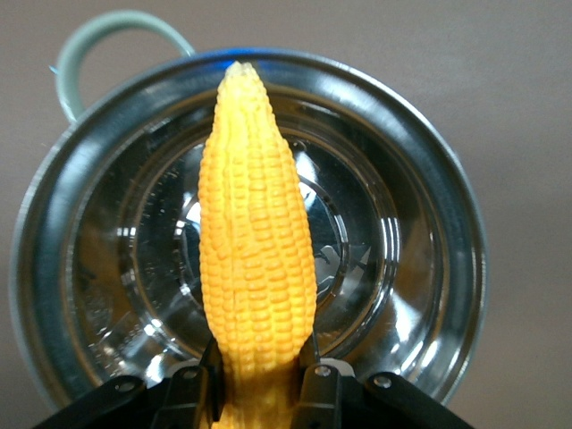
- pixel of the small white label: Can't see any small white label.
- farther one between the surface at (544, 392) and the surface at (230, 57): The surface at (544, 392).
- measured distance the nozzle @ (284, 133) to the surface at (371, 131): Not in frame.
- corn position in the image: (256, 259)
- the surface at (382, 341)–the surface at (141, 278) distance: 15.2 centimeters.
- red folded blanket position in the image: Not visible.
